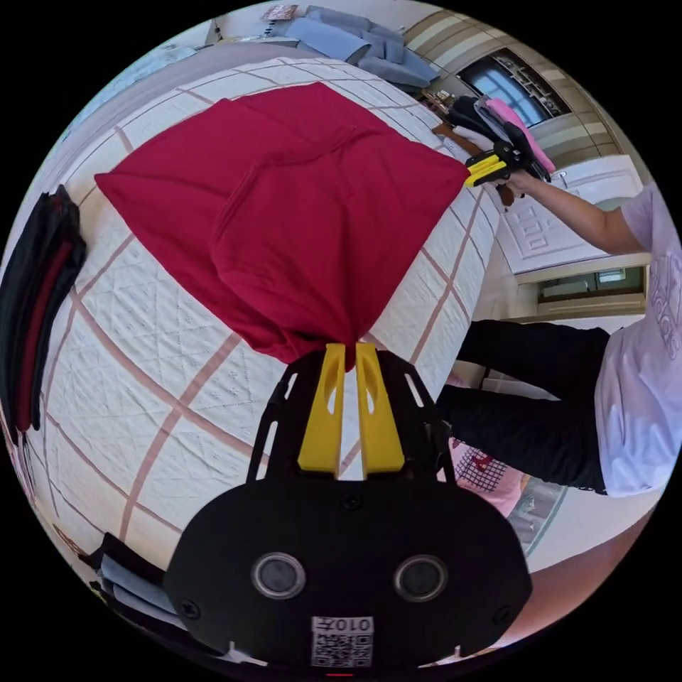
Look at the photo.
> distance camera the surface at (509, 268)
1610 millimetres
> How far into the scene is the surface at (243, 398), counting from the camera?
182 millimetres
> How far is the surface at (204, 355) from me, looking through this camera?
168 millimetres
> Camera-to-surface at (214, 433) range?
168 millimetres
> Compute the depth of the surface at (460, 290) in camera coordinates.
327 millimetres
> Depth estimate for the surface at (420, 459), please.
61 millimetres
